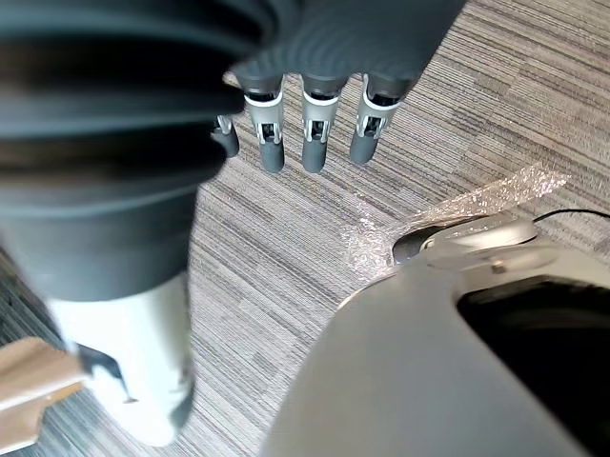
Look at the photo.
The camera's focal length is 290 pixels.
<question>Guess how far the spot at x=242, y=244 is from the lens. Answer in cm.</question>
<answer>69.3 centimetres</answer>
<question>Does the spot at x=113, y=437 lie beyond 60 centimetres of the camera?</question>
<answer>Yes</answer>
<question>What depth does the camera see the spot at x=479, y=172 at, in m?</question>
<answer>0.519 metres</answer>
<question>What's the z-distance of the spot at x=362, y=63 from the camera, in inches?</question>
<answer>2.9 inches</answer>
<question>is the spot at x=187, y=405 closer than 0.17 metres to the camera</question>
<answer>Yes</answer>
